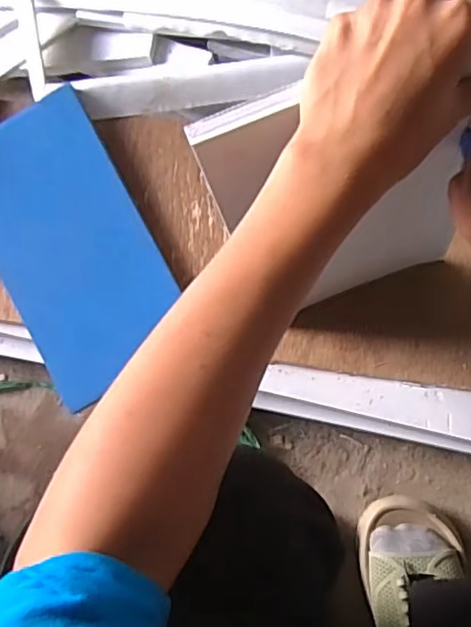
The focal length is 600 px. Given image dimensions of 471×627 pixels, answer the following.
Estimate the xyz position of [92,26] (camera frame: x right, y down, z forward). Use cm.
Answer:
(-14.7, -29.3, 69.0)

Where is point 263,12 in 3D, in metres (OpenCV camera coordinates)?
(0.028, -0.269, 0.600)

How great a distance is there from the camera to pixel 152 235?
61.0 cm

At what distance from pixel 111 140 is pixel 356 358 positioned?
1.086 ft

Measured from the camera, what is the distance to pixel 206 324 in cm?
25.0

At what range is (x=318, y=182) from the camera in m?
0.269

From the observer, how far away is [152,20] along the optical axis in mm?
650

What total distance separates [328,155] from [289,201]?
0.027m

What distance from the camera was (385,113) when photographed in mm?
273

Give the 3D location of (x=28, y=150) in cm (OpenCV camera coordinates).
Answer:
(-19.3, -14.6, 60.2)

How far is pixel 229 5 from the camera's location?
2.038 feet

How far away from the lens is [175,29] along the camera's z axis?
648 millimetres

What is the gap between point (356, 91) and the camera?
281 mm

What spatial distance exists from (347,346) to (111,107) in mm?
334

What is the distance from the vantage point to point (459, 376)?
1.765ft

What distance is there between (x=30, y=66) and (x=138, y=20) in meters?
0.120
